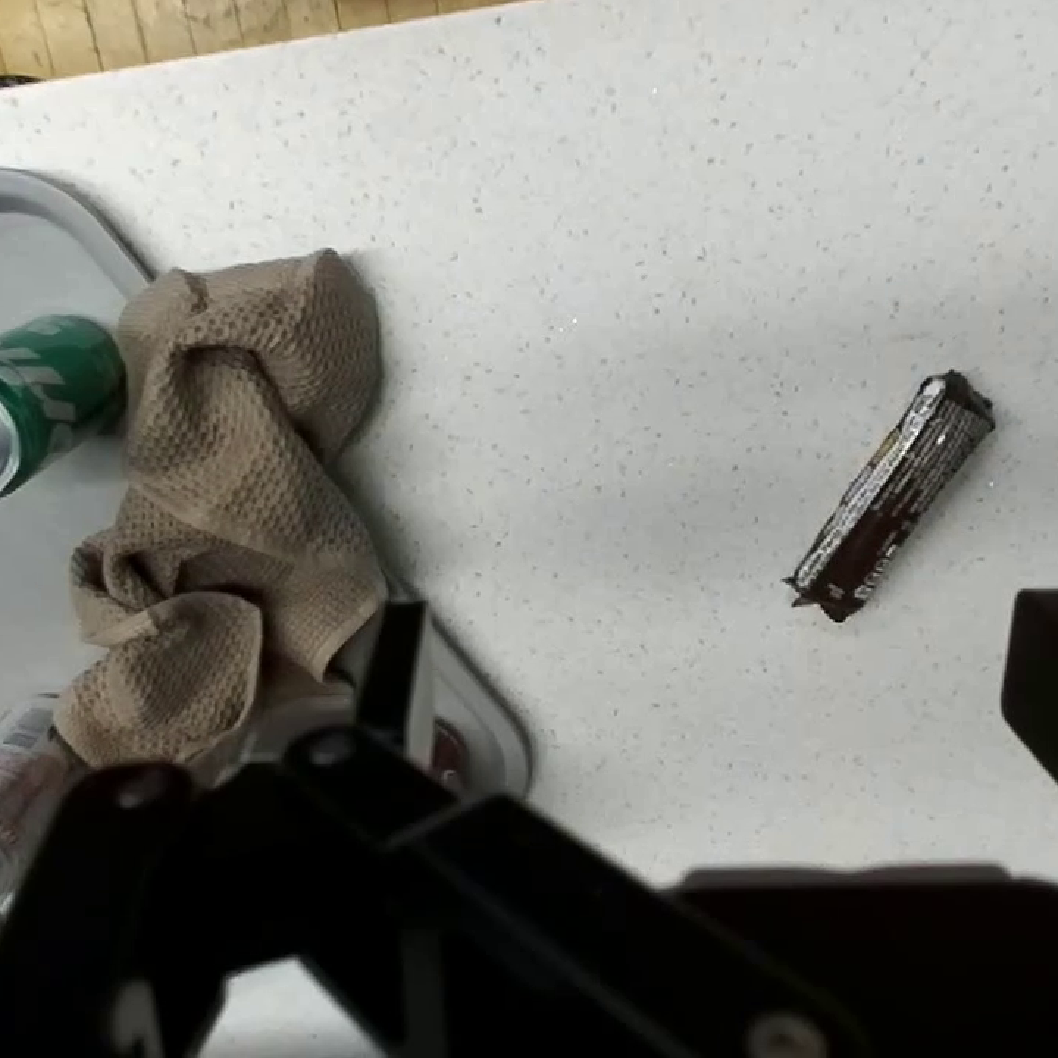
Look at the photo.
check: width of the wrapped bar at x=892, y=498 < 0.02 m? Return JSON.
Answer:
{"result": false}
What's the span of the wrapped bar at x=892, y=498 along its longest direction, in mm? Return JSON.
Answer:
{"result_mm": 122}
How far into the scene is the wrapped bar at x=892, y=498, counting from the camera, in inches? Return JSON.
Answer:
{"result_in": 18.9}
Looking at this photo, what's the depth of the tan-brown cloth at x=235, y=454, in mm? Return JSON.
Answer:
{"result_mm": 452}
